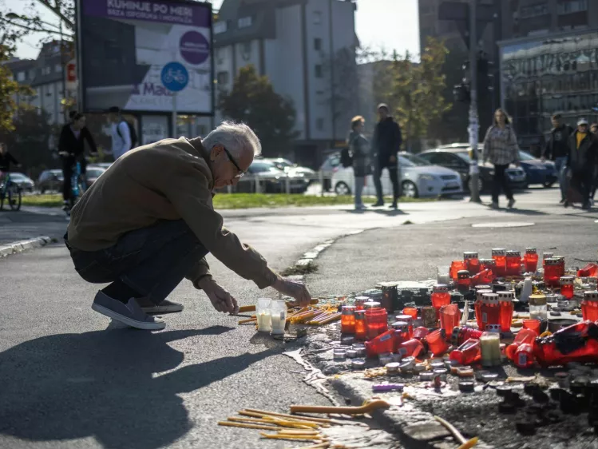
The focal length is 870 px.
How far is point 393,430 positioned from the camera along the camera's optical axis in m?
3.35

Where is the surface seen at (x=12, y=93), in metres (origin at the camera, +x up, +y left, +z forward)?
(6.61, 14.42, 44.09)

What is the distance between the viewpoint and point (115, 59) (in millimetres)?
26571

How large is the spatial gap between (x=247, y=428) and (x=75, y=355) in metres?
1.64

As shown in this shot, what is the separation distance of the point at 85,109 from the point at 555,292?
2159 cm

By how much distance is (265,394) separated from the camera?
3934 millimetres

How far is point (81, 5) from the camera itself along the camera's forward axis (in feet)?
83.7

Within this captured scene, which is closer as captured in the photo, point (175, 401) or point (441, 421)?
point (441, 421)

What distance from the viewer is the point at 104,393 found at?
13.1ft

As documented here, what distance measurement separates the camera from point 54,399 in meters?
3.88

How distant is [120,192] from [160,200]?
233 millimetres

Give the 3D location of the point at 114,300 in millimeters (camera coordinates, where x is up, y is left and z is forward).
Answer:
(-459, 1110, 5268)

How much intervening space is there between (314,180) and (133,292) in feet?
136

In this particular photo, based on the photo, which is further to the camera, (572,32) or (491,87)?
(572,32)

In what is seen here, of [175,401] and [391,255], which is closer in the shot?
[175,401]

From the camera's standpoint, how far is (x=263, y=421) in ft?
11.6

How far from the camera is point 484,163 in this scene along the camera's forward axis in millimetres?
19248

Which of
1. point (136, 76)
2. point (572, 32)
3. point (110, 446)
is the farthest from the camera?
point (572, 32)

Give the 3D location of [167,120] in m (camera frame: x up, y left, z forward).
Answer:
(3.47, 4.38, 29.09)

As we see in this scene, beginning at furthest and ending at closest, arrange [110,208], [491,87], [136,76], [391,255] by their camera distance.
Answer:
1. [136,76]
2. [491,87]
3. [391,255]
4. [110,208]

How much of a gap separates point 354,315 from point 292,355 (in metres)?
0.51

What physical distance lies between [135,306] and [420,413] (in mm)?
2444

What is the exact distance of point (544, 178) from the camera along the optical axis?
3195 centimetres
